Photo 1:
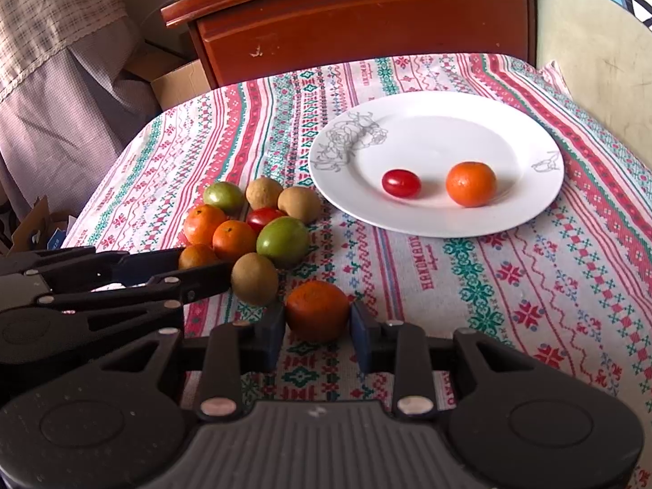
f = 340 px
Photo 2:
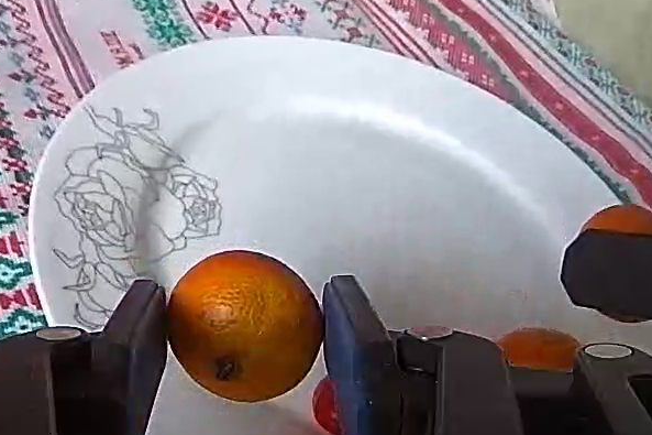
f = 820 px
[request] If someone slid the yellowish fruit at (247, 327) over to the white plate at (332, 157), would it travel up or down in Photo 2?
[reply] Up
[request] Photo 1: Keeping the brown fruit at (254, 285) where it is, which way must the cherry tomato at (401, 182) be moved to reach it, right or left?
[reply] Left
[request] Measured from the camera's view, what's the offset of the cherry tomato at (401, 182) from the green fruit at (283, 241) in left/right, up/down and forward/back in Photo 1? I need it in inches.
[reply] Right 3.0 inches, up 1.5 inches, forward 0.7 inches
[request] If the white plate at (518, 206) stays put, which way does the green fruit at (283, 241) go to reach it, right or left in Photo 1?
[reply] Right
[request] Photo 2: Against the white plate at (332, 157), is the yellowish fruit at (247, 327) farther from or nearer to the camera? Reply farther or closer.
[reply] Closer
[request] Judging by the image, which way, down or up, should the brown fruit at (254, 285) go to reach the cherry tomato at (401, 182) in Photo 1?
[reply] Up
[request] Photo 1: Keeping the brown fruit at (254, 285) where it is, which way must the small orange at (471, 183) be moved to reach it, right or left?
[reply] Left
